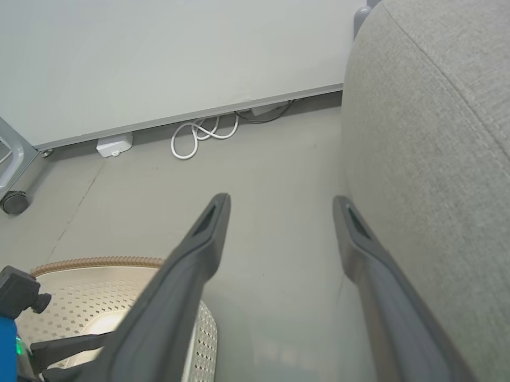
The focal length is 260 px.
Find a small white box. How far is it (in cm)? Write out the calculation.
Location: (114, 145)
Endpoints: (97, 149), (132, 142)
Span in the image = √((132 - 97)² + (149 - 142)²) = 36 px
Actual span ≈ 10.1 cm
Depth = focal length · actual span / span in the image = 260 · 10.1 / 36 = 72.9 cm
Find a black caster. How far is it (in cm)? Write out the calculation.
Location: (13, 202)
Endpoints: (5, 212), (24, 193)
Span in the image = √((24 - 5)² + (212 - 193)²) = 27 px
Actual span ≈ 6.5 cm
Depth = focal length · actual span / span in the image = 260 · 6.5 / 27 = 62.6 cm
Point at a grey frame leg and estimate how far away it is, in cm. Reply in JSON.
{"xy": [11, 170], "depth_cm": 66.8}
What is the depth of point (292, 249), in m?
0.478
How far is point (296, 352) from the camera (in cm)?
37.4
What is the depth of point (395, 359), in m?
0.054
